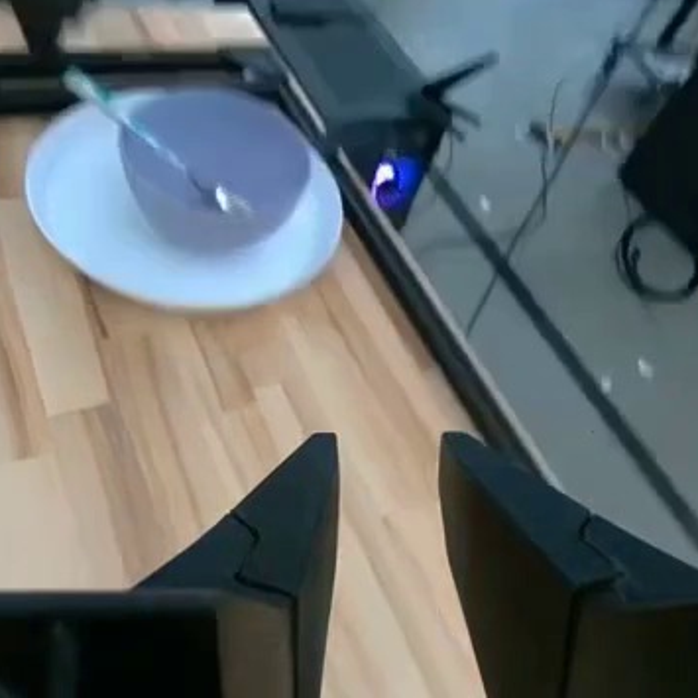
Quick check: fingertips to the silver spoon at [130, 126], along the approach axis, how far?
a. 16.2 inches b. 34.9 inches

a

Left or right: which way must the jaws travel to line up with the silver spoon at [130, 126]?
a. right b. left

b

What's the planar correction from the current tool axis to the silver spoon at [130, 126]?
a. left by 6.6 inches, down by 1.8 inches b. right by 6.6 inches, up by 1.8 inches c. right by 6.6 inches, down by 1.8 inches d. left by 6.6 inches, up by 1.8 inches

d

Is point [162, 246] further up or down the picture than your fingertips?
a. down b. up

b

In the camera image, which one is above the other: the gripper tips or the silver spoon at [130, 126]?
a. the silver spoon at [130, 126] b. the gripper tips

a

